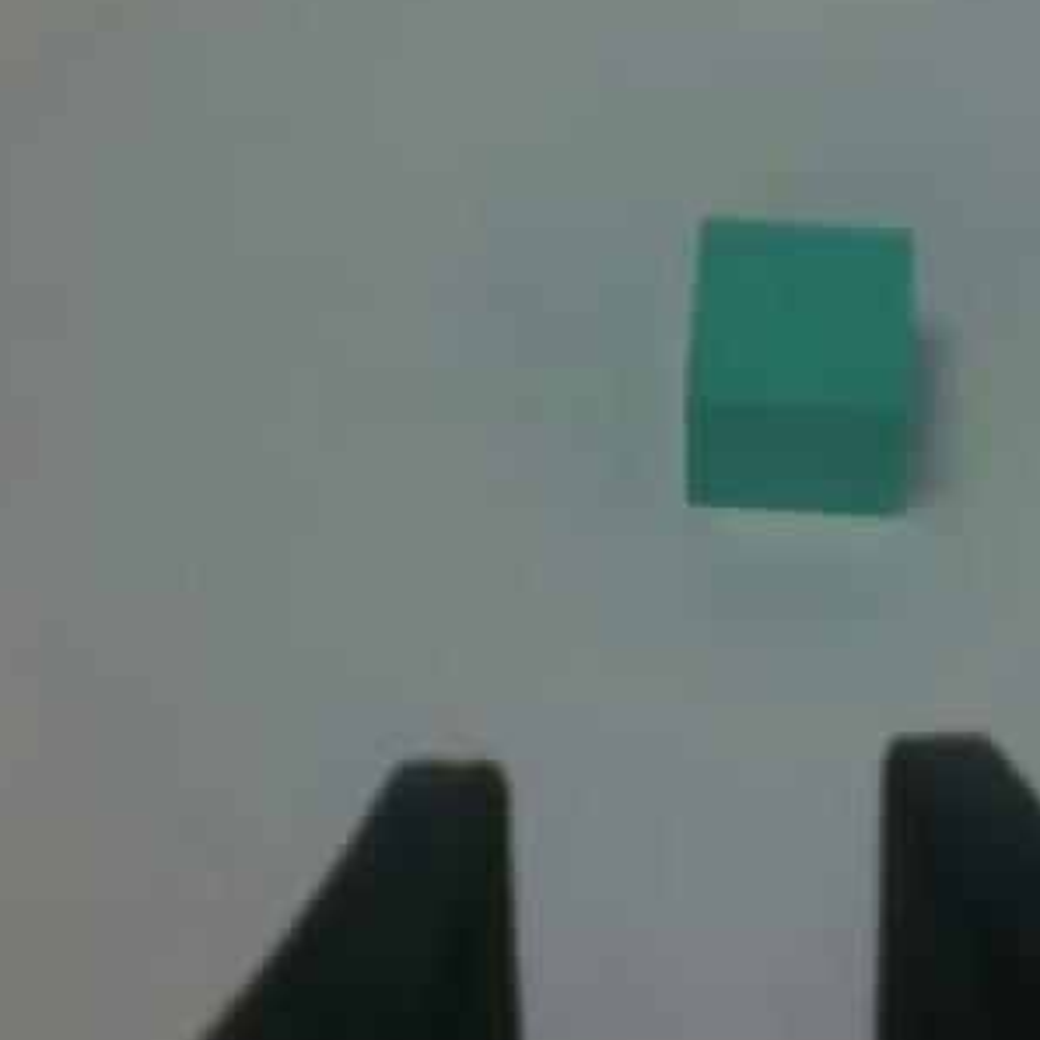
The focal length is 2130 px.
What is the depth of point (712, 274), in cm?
39.2
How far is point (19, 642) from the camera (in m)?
0.390
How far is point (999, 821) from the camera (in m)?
0.105
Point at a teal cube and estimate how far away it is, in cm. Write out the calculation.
Position in the image: (807, 369)
Edges: (798, 509), (815, 222)
Apparent size = sqrt((815 - 798)^2 + (509 - 222)^2) = 288 px
True size: about 5.4 cm
Distance from the camera = focal length * true size / apparent size = 2130 * 5.4 / 288 = 39.9 cm
